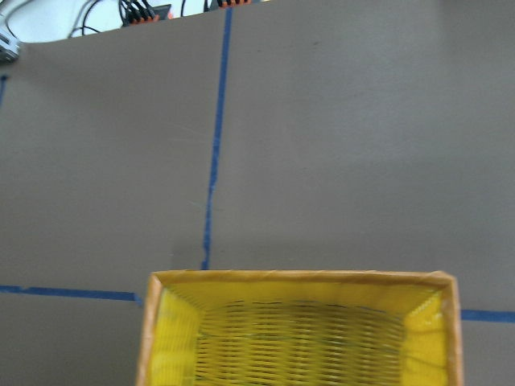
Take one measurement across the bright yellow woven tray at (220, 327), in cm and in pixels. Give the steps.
True span ≈ 28.6 cm
Opposite edges: (143, 328), (459, 328)
Span in the image = 459 - 143 = 316 px
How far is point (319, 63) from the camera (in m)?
0.472
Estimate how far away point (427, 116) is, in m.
0.418
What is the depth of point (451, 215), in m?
0.385
